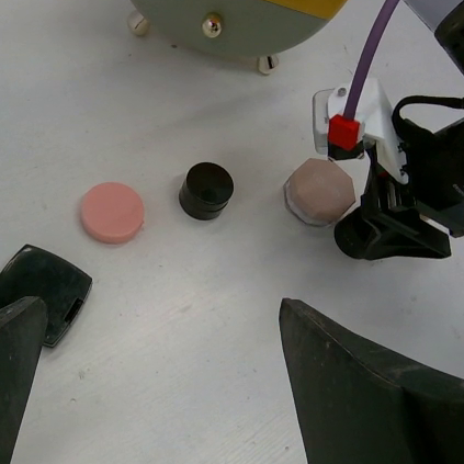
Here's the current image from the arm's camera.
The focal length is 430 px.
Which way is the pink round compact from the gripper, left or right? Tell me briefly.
Should be left.
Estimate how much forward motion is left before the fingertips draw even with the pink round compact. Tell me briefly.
19.4 cm.
